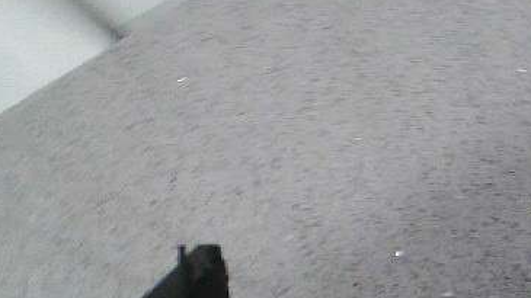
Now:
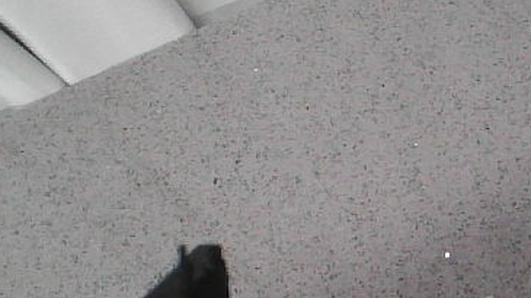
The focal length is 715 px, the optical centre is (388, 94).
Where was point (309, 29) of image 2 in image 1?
[234, 28]
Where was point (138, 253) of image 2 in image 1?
[81, 288]
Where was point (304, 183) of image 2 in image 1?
[245, 195]
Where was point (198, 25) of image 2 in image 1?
[117, 38]
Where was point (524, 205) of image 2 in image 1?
[475, 191]
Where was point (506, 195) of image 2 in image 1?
[456, 182]
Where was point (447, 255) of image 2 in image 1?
[399, 253]
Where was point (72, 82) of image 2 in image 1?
out of view
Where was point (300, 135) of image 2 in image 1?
[236, 144]
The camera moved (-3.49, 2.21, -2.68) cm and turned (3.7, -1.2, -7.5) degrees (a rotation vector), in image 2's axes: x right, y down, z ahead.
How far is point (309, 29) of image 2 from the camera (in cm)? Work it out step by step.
Same point in image 1: (234, 28)
Lens distortion: small
With the camera's turn undone = (234, 28) rotated by (-3.7, 1.2, 7.5) degrees = (257, 56)
Disparity in x = 257 - 309 = -52 px
Pixels from centre = 257 - 388 = -131 px
Depth = (focal length · move right - pixels from centre · move ahead) / disparity = (715 · (-3.49) - (-131) · (-2.68)) / (-52) = (-2495.35 - 351.08) / (-52) = -2846.43 / (-52) = 54.7 cm
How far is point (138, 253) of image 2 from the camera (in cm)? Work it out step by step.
Same point in image 1: (81, 288)
Lens distortion: small
With the camera's turn undone = (81, 288) rotated by (-3.7, 1.2, 7.5) degrees = (67, 295)
Disparity in x = 67 - 138 = -71 px
Pixels from centre = 67 - 388 = -321 px
Depth = (focal length · move right - pixels from centre · move ahead) / disparity = (715 · (-3.49) - (-321) · (-2.68)) / (-71) = (-2495.35 - 860.28) / (-71) = -3355.63 / (-71) = 47.3 cm
